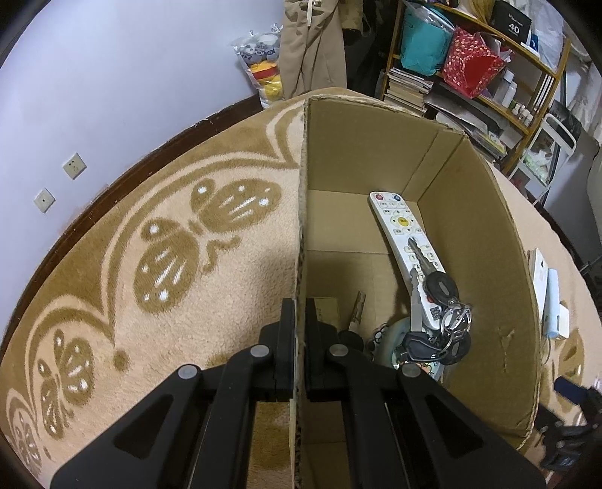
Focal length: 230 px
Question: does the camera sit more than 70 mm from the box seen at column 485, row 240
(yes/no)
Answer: Yes

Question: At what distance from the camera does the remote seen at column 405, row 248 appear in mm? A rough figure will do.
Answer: ~182 mm

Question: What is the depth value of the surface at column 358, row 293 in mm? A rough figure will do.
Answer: ~187 mm

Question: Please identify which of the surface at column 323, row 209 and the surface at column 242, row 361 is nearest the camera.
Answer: The surface at column 242, row 361

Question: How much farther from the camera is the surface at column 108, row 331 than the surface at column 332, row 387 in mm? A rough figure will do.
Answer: ~109 mm

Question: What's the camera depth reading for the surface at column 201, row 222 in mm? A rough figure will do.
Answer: ~240 mm

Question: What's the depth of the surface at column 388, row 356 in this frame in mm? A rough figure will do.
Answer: ~144 mm

